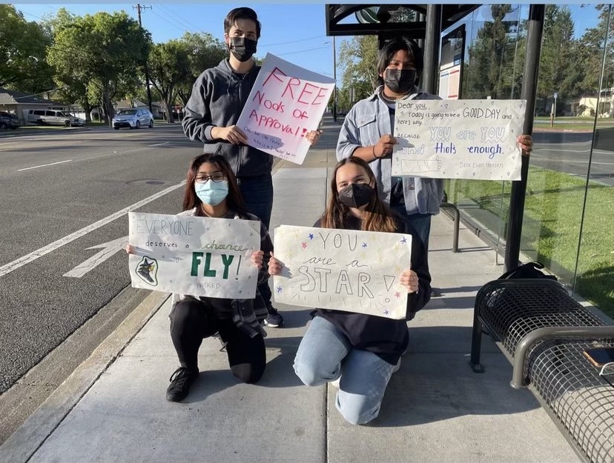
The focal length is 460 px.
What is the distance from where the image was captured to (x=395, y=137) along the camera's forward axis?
9.00 feet

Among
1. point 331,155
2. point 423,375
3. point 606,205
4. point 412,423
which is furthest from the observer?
point 331,155

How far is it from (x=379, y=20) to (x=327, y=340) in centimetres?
515

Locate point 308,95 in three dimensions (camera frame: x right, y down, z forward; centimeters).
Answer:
(1, -85, 285)

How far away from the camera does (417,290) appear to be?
229 centimetres

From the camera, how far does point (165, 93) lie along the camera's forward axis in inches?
2333

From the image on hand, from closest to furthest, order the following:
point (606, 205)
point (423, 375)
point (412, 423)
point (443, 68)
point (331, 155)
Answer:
point (412, 423) → point (423, 375) → point (606, 205) → point (443, 68) → point (331, 155)

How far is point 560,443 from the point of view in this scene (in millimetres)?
2125

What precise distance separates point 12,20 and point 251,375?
56.5 m

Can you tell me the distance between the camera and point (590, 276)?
12.9 feet

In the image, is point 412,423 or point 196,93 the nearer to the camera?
point 412,423

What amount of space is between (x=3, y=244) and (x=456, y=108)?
5.38m

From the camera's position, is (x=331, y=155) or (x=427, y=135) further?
(x=331, y=155)

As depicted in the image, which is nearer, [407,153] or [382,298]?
[382,298]

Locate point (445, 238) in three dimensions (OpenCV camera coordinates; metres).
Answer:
(1.67, 0.09, 5.52)

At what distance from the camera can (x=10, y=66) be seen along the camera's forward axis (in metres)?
47.4

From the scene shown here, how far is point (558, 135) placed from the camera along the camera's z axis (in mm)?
4023

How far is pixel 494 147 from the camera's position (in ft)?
9.03

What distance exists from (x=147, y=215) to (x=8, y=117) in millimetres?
42855

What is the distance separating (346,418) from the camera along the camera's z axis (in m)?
2.28

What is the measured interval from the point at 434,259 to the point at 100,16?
47903mm

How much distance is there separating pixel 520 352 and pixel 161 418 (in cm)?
177

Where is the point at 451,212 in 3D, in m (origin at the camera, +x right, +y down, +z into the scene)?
(2.06, -0.27, 6.56)
